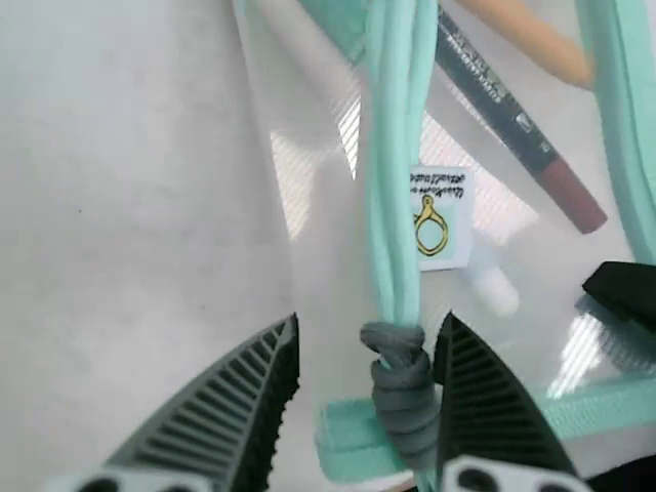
Find how much deeper pixel x=309, y=234 is than pixel x=250, y=78 in this image. Use cm. Answer in a sentence. -> The additional distance from the camera to pixel x=309, y=234, beyond pixel x=250, y=78, is 2.8 cm.
Find how much deeper pixel x=323, y=96 is than pixel x=395, y=362 in this image. Use cm. Answer in a sentence. -> The additional distance from the camera to pixel x=323, y=96, beyond pixel x=395, y=362, is 5.5 cm.
Please compute the straight-line distance between pixel x=104, y=264 and pixel x=309, y=234. Use cm. Answer in a sentence. -> The estimated distance from pixel x=309, y=234 to pixel x=104, y=264 is 9.8 cm.
